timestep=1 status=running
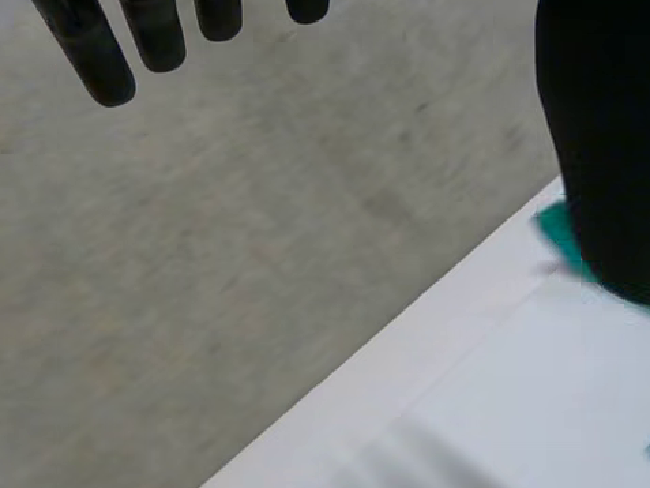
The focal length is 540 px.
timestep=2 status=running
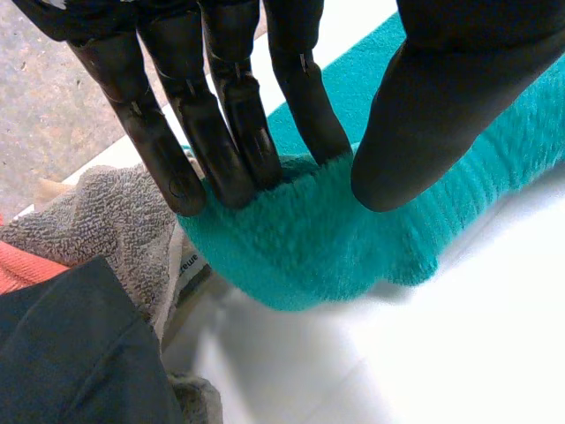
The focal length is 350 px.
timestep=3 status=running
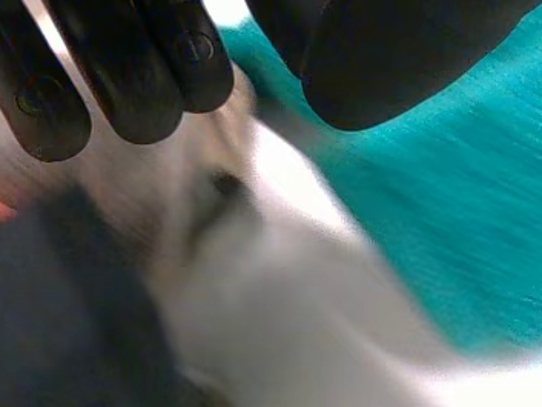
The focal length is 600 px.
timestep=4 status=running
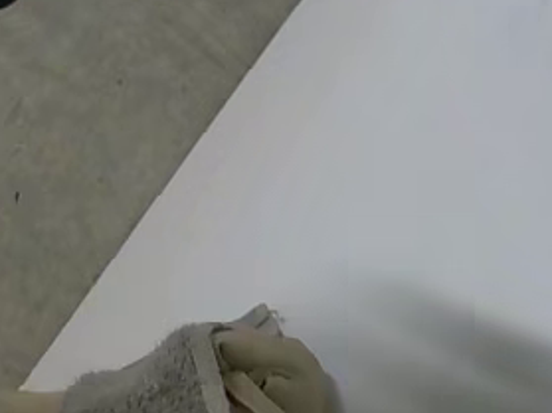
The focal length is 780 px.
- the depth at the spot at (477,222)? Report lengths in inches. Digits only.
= 13.3
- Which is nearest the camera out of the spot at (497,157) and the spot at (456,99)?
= spot at (497,157)
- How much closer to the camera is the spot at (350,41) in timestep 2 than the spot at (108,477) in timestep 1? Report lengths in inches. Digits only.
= 3.4
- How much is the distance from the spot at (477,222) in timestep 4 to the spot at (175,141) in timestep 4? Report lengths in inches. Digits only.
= 15.7
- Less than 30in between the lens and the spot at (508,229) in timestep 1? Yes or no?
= Yes
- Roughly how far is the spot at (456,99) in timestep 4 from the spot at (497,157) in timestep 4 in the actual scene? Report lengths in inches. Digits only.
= 2.5
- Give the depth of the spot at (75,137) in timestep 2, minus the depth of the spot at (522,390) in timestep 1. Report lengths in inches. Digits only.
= 7.8
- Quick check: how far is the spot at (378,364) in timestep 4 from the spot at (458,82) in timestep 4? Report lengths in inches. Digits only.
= 6.6
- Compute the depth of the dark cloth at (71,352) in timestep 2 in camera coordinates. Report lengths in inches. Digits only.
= 4.9
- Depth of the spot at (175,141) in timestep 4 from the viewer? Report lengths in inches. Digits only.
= 27.2
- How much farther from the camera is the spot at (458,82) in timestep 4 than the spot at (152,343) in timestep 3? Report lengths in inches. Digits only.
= 10.2
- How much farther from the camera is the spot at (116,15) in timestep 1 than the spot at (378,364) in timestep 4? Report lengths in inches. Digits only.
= 7.5
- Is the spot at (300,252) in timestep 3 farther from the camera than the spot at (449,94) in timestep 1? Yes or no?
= No
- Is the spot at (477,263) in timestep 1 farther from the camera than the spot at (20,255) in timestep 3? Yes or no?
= Yes
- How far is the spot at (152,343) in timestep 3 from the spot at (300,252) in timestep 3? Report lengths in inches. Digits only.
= 3.9
